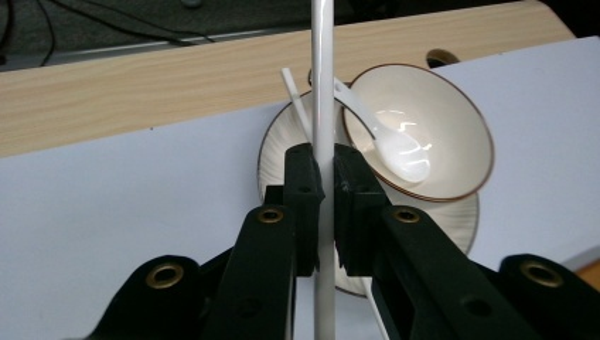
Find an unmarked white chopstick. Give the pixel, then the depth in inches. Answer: (x=323, y=85), 3.8 inches
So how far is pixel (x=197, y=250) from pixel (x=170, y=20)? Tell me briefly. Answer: I'd say 42.6 inches.
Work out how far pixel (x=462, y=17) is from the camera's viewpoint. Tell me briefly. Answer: 16.6 inches or so.
